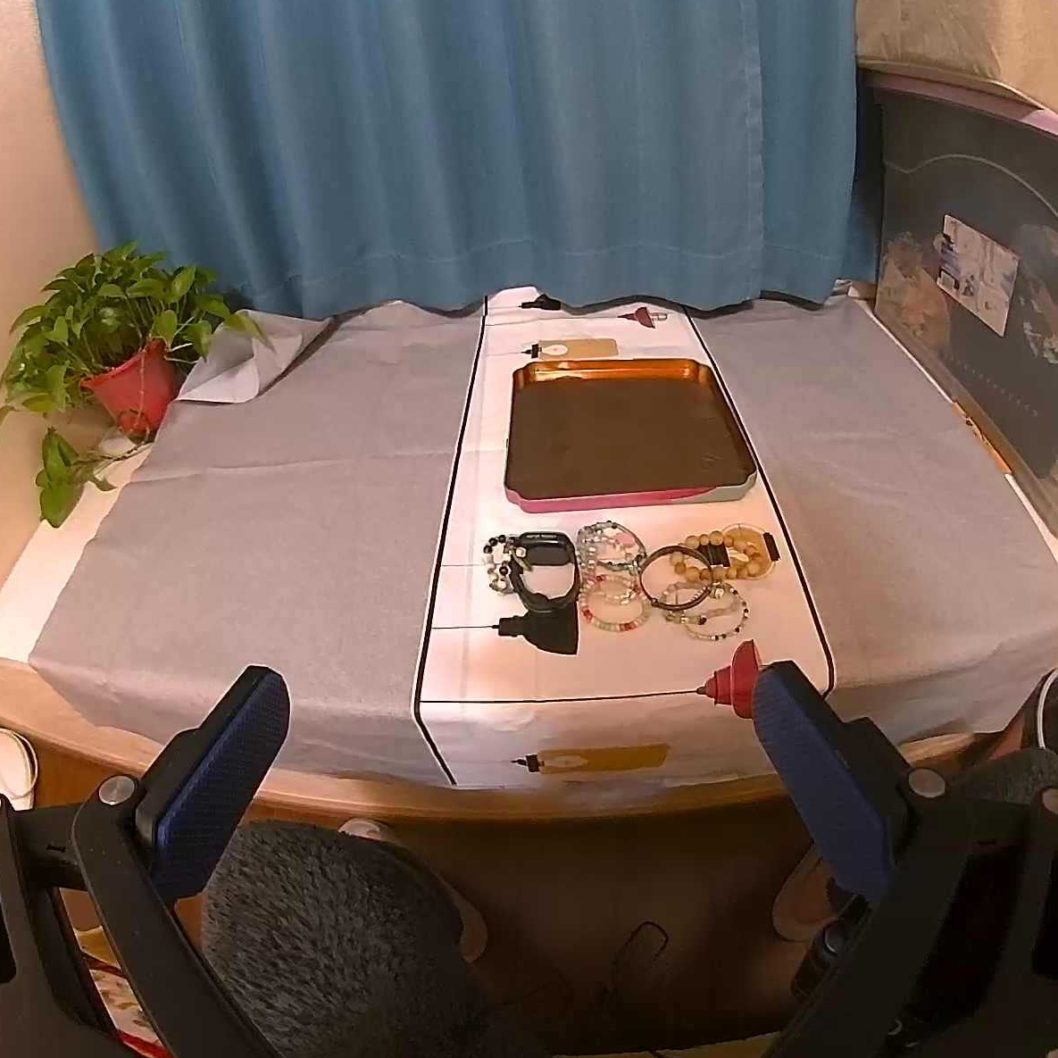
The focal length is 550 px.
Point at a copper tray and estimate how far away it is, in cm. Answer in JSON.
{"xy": [627, 439], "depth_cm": 59.8}
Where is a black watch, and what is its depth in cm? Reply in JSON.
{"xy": [544, 569], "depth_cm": 47.9}
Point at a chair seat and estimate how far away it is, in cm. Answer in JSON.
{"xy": [328, 930], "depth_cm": 25.6}
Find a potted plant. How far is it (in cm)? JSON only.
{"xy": [118, 350], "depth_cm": 63.6}
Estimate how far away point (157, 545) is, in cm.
55.7
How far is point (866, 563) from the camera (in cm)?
43.6
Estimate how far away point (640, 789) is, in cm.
49.3
